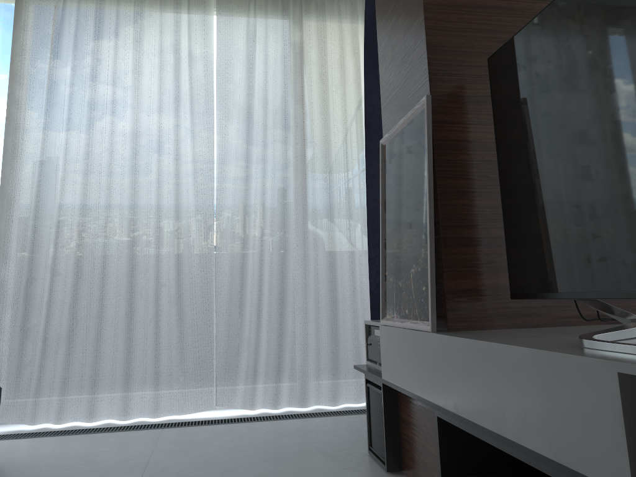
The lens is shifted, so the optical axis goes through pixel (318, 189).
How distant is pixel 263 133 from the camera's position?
10.8ft

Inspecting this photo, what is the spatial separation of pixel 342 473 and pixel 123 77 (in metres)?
2.47

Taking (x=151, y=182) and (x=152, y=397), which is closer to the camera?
(x=152, y=397)

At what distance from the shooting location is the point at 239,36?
3435 mm

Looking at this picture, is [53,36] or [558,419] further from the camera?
[53,36]

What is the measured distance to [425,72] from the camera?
1723 millimetres

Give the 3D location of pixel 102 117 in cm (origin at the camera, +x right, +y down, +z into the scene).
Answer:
(-125, -42, 318)

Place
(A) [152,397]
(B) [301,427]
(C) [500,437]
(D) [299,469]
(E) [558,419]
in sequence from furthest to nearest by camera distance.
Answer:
(A) [152,397] → (B) [301,427] → (D) [299,469] → (C) [500,437] → (E) [558,419]

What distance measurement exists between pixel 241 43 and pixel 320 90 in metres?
0.58

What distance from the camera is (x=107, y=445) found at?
2414 mm

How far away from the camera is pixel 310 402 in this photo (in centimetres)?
306

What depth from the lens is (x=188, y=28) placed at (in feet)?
10.9

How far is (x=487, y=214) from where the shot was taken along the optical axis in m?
1.64

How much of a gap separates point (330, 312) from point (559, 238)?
2010 millimetres

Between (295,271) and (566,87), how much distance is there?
2187mm

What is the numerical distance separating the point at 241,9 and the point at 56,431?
2.58m

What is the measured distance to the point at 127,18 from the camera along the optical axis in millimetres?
3344

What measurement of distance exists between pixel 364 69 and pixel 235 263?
4.78 feet

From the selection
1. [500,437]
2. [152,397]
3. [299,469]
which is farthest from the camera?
[152,397]

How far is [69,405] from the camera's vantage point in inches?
112

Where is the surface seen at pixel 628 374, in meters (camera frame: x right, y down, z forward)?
(0.46, 0.27, 0.81)

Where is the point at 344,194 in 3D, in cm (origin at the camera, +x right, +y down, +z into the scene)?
(16, 3, 334)

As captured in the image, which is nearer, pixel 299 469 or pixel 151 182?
pixel 299 469
